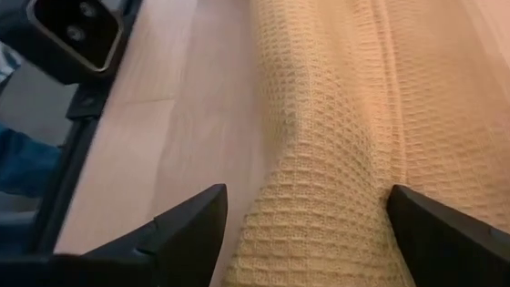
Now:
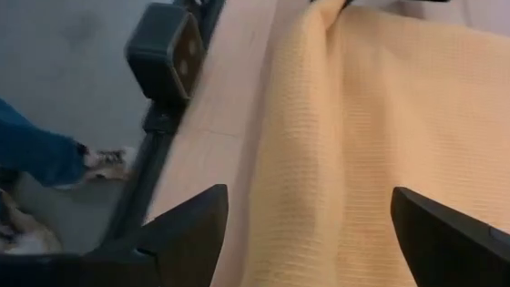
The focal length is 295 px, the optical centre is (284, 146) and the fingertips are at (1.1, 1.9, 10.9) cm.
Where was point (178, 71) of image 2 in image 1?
[64, 38]
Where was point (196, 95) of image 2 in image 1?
[122, 65]
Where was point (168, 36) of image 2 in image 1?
[26, 1]
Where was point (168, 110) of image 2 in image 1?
[90, 91]
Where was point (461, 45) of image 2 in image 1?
out of view
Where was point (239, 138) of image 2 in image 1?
[168, 102]
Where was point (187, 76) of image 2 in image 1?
[87, 43]
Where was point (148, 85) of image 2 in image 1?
[44, 64]
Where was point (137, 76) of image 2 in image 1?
[24, 55]
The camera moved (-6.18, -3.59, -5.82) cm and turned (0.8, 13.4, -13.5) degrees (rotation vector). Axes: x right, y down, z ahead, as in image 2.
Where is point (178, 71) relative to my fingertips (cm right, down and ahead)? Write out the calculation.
Same point in image 1: (64, 38)
Lens distortion: small
Without the rotation = (64, 38) rotated by (-0.8, -13.4, 13.5) degrees = (-23, -50)
Shift in x = -23 - 178 = -201 px
Pixels from centre = -23 - 284 = -307 px
Depth = (focal length * move right - pixels from centre * move ahead) / shift = (295 * (-6.18) - (-307) * (-5.82)) / (-201) = (-1823.1 - 1786.74) / (-201) = -3609.84 / (-201) = 18.0 cm
Right of the camera = (x - centre x) * depth / focal length = (178 - 284) * 18.0 / 295 = -6.5 cm
Down from the camera = (y - centre y) * depth / focal length = (71 - 146) * 18.0 / 295 = -4.6 cm
Offset = (right, down, depth) - fingertips = (-6.5, -4.6, 18.0) - (1.1, 1.9, 10.9) = (-7.6, -6.5, 7.1) cm
Between the fingers? no
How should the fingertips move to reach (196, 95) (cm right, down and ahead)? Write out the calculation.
Same point in image 1: (122, 65)
Lens distortion: small
Without the rotation = (122, 65) rotated by (-0.8, -13.4, 13.5) degrees = (48, 6)
Shift in x = 48 - 196 = -148 px
Pixels from centre = 48 - 284 = -236 px
Depth = (focal length * move right - pixels from centre * move ahead) / shift = (295 * (-6.18) - (-236) * (-5.82)) / (-148) = (-1823.1 - 1373.52) / (-148) = -3196.62 / (-148) = 21.6 cm
Right of the camera = (x - centre x) * depth / focal length = (196 - 284) * 21.6 / 295 = -6.4 cm
Down from the camera = (y - centre y) * depth / focal length = (95 - 146) * 21.6 / 295 = -3.7 cm
Offset = (right, down, depth) - fingertips = (-6.4, -3.7, 21.6) - (1.1, 1.9, 10.9) = (-7.5, -5.6, 10.7) cm
Between the fingers? no
